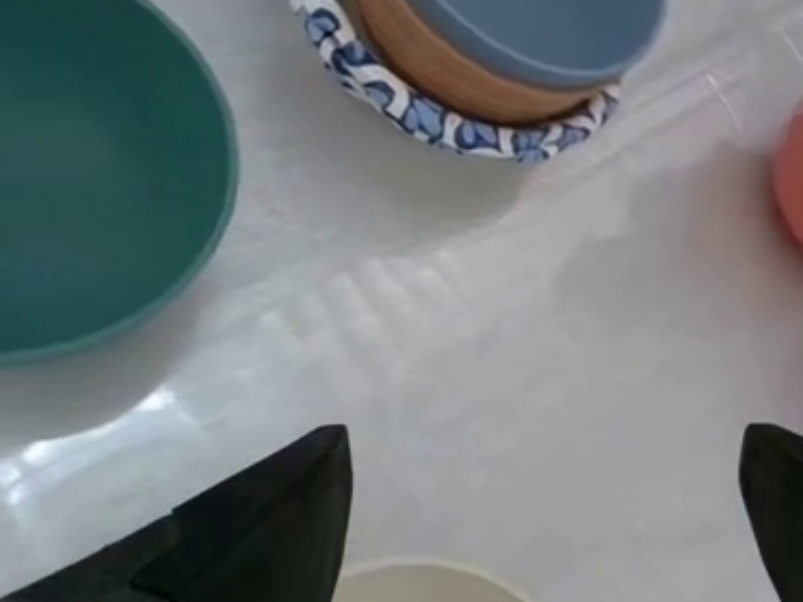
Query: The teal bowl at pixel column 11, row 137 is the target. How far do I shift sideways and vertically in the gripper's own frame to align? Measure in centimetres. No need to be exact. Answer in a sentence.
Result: It's 20 centimetres left and 4 centimetres up in the gripper's frame.
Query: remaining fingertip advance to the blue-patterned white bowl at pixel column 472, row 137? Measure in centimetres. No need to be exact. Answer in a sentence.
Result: The approach depth from the fingertips to the blue-patterned white bowl at pixel column 472, row 137 is about 25 centimetres.
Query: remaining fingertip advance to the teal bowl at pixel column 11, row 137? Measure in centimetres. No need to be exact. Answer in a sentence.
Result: The approach depth from the fingertips to the teal bowl at pixel column 11, row 137 is about 19 centimetres.
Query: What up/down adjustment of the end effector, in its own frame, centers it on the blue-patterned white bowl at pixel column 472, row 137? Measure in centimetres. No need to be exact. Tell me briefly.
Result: Shift 3 centimetres up.
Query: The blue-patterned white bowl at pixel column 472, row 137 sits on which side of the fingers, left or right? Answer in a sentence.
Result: To center on the blue-patterned white bowl at pixel column 472, row 137, the arm must translate left.
